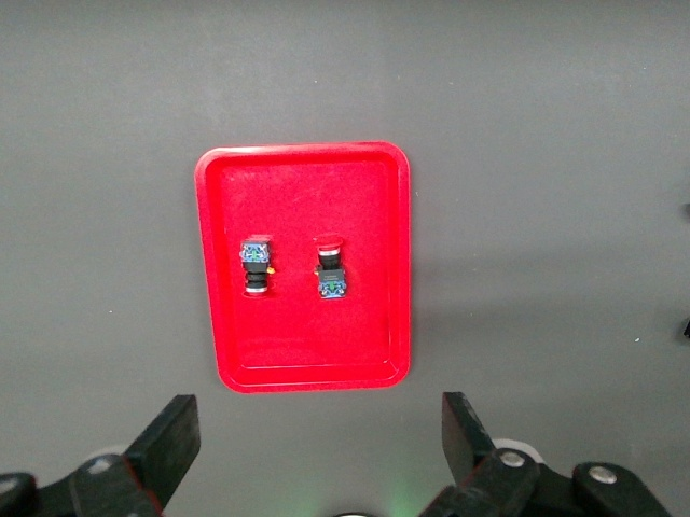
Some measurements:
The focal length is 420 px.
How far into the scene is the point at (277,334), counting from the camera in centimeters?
Around 59.3 cm.
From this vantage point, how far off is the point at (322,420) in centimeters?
62.8 cm.
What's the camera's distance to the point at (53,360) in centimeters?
Somewhere near 59.6 cm.
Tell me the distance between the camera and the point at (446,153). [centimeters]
53.9 cm or so.
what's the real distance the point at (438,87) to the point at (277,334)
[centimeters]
39.2 cm
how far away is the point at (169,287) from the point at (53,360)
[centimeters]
Estimated: 20.9 cm.
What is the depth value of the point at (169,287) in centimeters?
Estimated at 57.5 cm.
